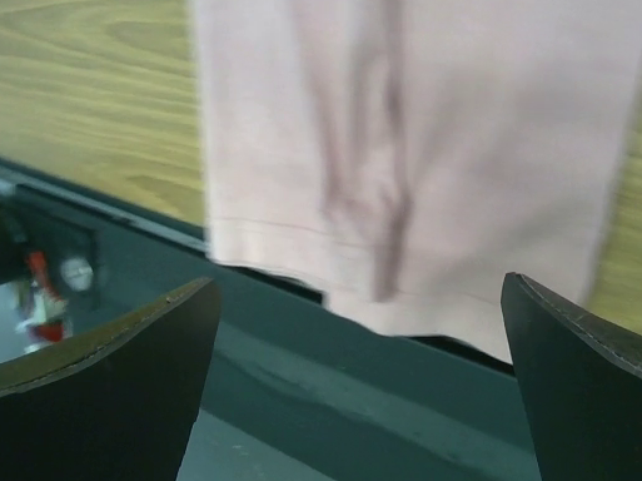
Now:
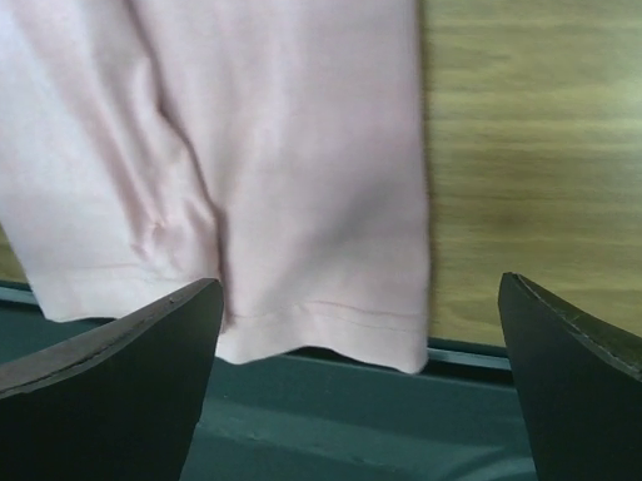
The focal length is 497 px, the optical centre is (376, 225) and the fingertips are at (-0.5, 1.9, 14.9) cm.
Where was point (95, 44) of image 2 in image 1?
[355, 36]
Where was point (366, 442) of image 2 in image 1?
[465, 441]
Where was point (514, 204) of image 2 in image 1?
out of view
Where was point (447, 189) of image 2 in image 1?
[627, 220]
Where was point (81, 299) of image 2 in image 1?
[249, 249]
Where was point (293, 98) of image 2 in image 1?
[512, 116]
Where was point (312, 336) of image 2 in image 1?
[456, 324]
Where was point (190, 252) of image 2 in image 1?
[378, 225]
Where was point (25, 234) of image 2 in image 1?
[220, 183]
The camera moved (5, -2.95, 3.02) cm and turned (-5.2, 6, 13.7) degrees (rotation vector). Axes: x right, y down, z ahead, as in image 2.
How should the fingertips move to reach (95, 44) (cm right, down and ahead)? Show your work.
Match in image 1: (355, 36)
Lens distortion: small
Corrected for the turn = (355, 36) rotated by (5.2, -6, -13.7) degrees = (249, -3)
Shift in x = 249 - 95 = 154 px
Pixels from centre = 249 - 376 = -127 px
Depth = (focal length * move right - pixels from centre * move ahead) / shift = (497 * 5 - (-127) * 3.02) / 154 = (2485 - (-383.54)) / 154 = 2868.54 / 154 = 18.6 cm
Right of the camera ≈ -10.7 cm
Down from the camera ≈ -6.9 cm
Offset = (right, down, depth) - fingertips = (-10.7, -6.9, 18.6) - (-0.5, 1.9, 14.9) = (-10.2, -8.8, 3.7) cm
Is that point where the fingertips would close? no
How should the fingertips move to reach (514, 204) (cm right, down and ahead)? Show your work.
Match in image 1: out of view, so can't triangulate
Estimated depth ≈ 17.2 cm
Right of the camera = (x - centre x) * depth / focal length = (514 - 376) * 17.2 / 497 = 4.8 cm
Down from the camera = (y - centre y) * depth / focal length = (204 - 225) * 17.2 / 497 = -0.7 cm
Offset = (right, down, depth) - fingertips = (4.8, -0.7, 17.2) - (-0.5, 1.9, 14.9) = (5.3, -2.6, 2.3) cm
Is that point where the fingertips would close? no
